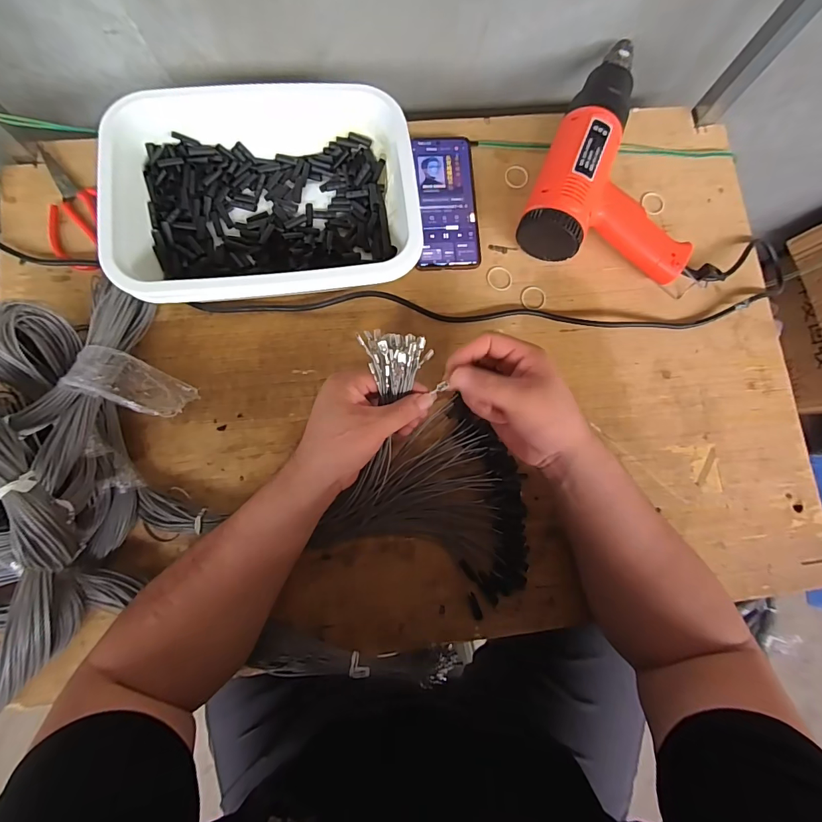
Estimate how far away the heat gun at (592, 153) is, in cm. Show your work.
Edge pixels: (627, 38), (627, 261)
Actual size across the line of sight ≈ 25.3 cm
Size in pixels = 261 − 38 = 223 px
Focal length ≈ 410 px
Depth = focal length × actual size ÷ size in pixels = 410 × 25.3 ÷ 223 = 46.5 cm
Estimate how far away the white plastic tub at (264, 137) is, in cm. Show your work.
Edge pixels: (96, 209), (418, 189)
Actual size across the line of sight ≈ 33.7 cm
Size in pixels = √((418 − 96)² + (209 − 189)²) = 323 px
Depth = focal length × actual size ÷ size in pixels = 410 × 33.7 ÷ 323 = 42.8 cm
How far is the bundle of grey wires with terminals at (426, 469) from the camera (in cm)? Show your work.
Edge pixels: (378, 331), (326, 548)
Actual size across the line of sight ≈ 21.3 cm
Size in pixels = √((378 − 326)² + (548 − 331)²) = 223 px
Depth = focal length × actual size ÷ size in pixels = 410 × 21.3 ÷ 223 = 39.2 cm
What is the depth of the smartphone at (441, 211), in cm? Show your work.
Edge pixels: (443, 137), (449, 268)
Actual size across the line of sight ≈ 15.3 cm
Size in pixels = √((449 − 443)² + (268 − 137)²) = 131 px
Depth = focal length × actual size ÷ size in pixels = 410 × 15.3 ÷ 131 = 47.9 cm
